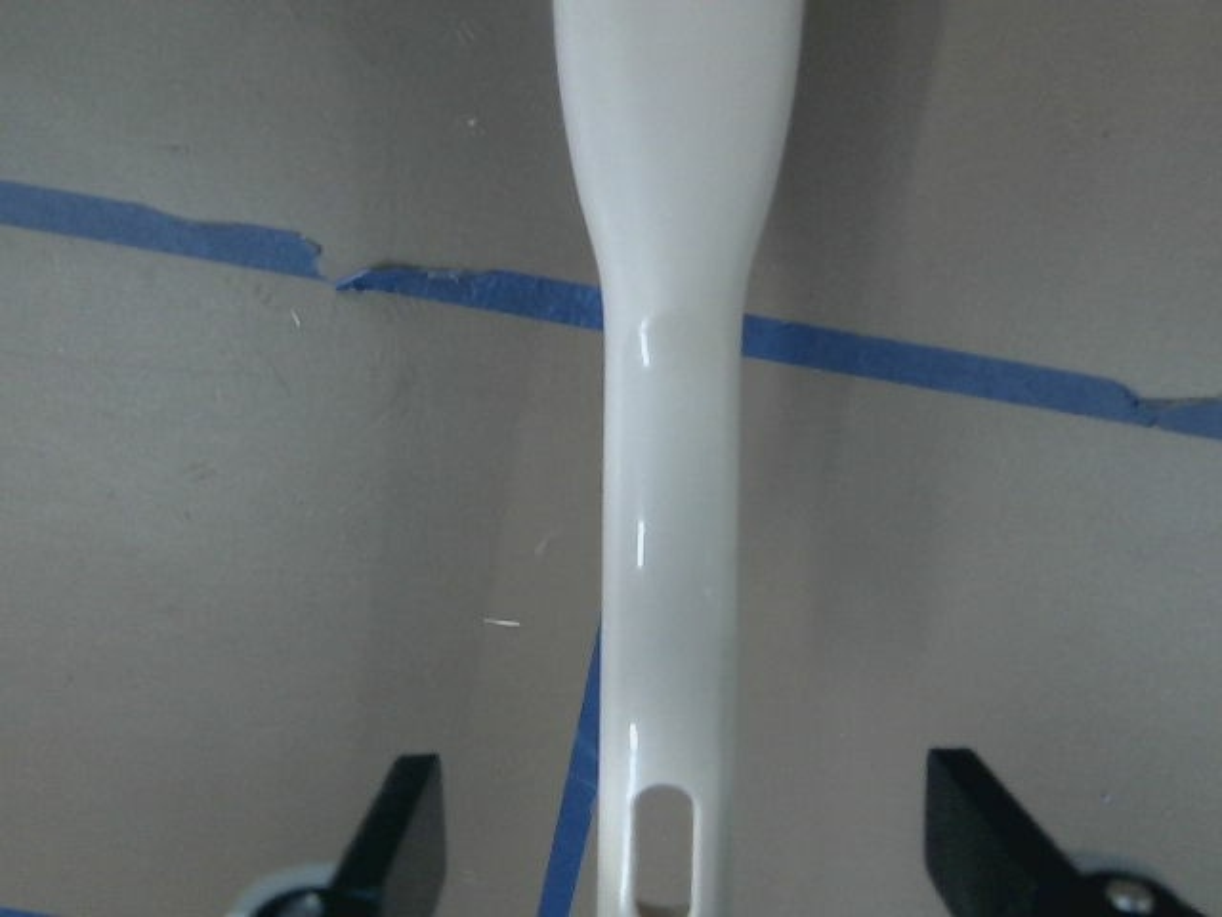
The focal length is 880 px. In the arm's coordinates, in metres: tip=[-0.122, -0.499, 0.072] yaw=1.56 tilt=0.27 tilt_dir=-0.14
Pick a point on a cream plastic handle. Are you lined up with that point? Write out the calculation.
Cream plastic handle: at (676, 86)
Going straight down, the gripper lands at: (682, 784)
Gap right in the picture ≈ -0.001 m
Gap up in the picture ≈ 0.117 m
Picture right, in the arm's axes = (cos(yaw), sin(yaw)) = (cos(1.56), sin(1.56)) = (0.011, 1.000)
Picture up, in the arm's axes = (-sin(yaw), cos(yaw)) = (-1.000, 0.011)
Move = gap right * picture right + gap up * picture up = -0.001 * (0.011, 1.000) + 0.117 * (-1.000, 0.011) = (-0.117, 0.000) m
Target = tip + move = (-0.122, -0.499) + (-0.117, 0.000) = (-0.239, -0.499) m
Distance to move = sqrt((-0.117)^2 + 0.000^2) = 0.117 m
Lined up (within 0.02 m)? 0.117 >= 0.02, so no
